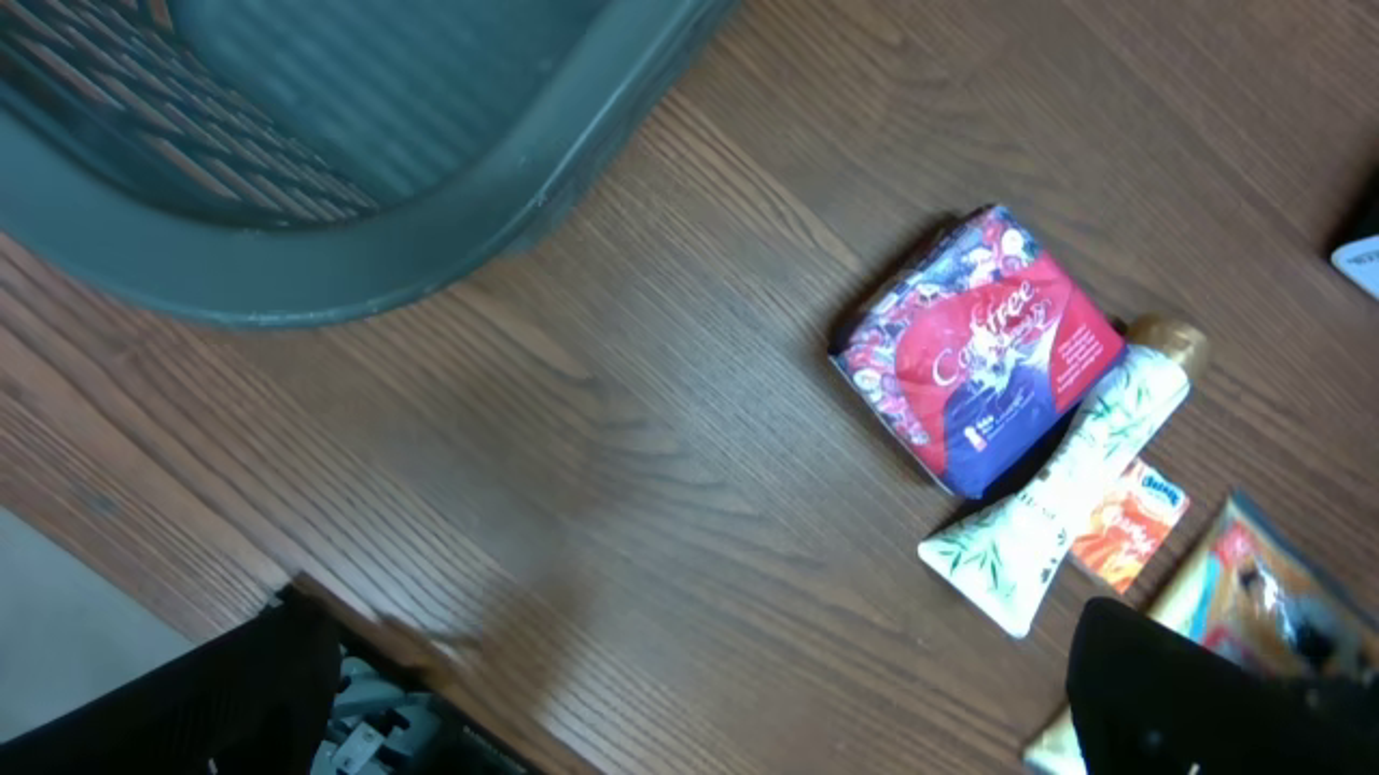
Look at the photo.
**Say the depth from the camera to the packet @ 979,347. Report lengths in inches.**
14.9

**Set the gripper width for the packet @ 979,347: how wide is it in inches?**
5.2

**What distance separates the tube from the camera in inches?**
15.9

